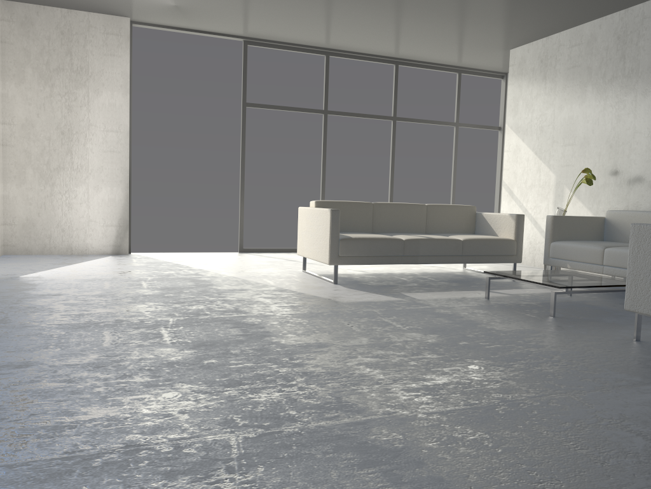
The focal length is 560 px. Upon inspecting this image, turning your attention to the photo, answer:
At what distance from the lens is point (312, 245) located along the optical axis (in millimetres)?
4765

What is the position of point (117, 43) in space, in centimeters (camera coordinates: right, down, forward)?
(-218, -210, 591)

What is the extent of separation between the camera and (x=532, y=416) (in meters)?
1.78

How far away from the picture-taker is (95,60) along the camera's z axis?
5.84 metres

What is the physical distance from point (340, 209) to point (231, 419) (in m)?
3.50

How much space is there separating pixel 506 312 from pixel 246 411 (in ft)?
7.35

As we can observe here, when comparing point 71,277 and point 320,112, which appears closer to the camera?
point 71,277

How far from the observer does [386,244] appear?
4.56 meters

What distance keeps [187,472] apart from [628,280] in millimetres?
2382

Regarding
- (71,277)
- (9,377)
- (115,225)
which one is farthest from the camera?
(115,225)

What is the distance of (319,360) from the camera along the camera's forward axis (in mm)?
2316

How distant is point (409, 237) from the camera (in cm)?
469

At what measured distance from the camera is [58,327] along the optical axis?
8.97 ft

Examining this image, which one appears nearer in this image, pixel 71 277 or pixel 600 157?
pixel 71 277

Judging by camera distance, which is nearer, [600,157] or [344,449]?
[344,449]

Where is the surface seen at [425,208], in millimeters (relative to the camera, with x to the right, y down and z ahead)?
(953, -342, 5366)

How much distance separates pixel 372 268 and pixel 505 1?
274 cm

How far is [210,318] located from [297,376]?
3.60 feet

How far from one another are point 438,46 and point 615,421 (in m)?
5.68

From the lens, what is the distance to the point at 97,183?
5949mm

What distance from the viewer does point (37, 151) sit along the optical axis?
5.72 m

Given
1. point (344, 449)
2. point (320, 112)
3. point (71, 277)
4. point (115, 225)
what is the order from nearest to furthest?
point (344, 449) → point (71, 277) → point (115, 225) → point (320, 112)

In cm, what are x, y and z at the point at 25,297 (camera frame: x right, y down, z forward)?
(-185, 33, 347)
